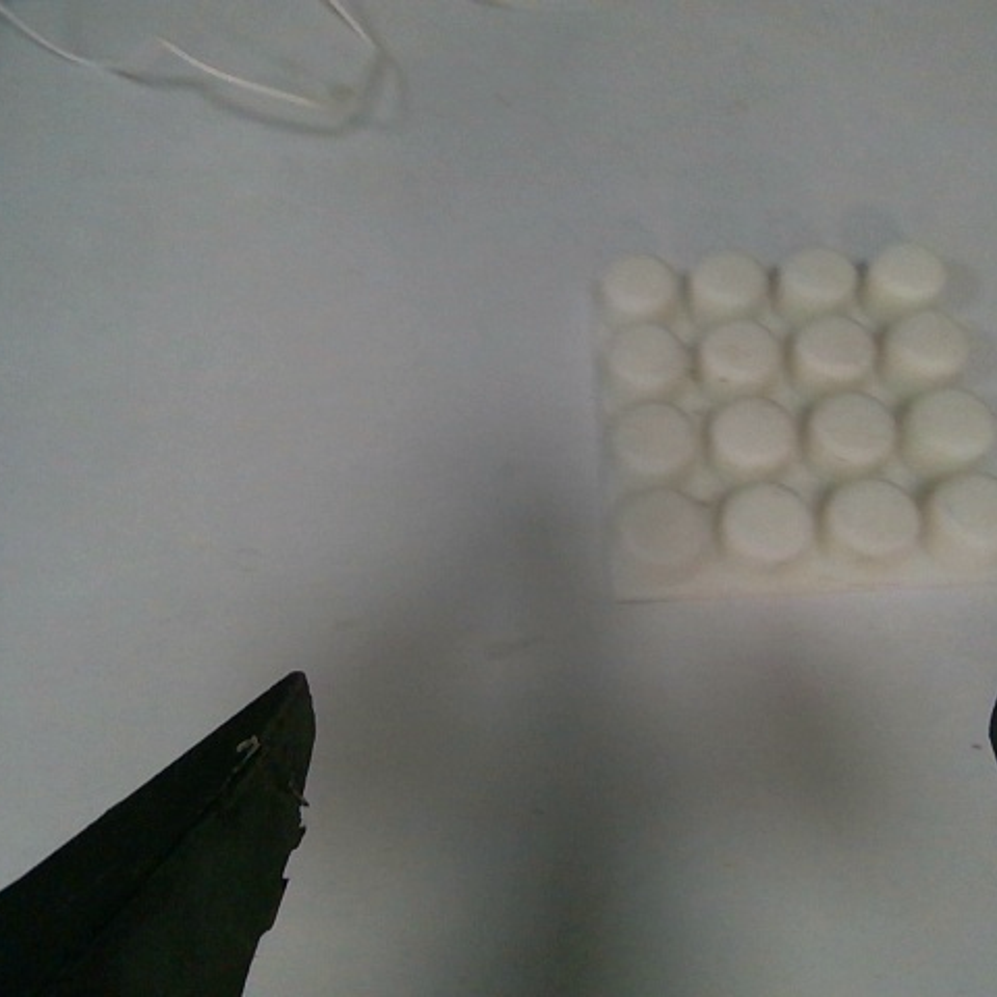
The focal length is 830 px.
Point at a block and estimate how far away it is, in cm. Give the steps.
Location: (798, 445)
Edge pixels: (604, 429), (992, 411)
Apparent span = √((992 - 604)² + (429 - 411)²) = 388 px
Real span ≈ 12.4 cm
Distance = focal length × real span / apparent span = 830 × 12.4 / 388 = 26.5 cm
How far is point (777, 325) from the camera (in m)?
0.300
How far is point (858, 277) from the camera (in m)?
0.308
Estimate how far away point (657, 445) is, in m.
0.274
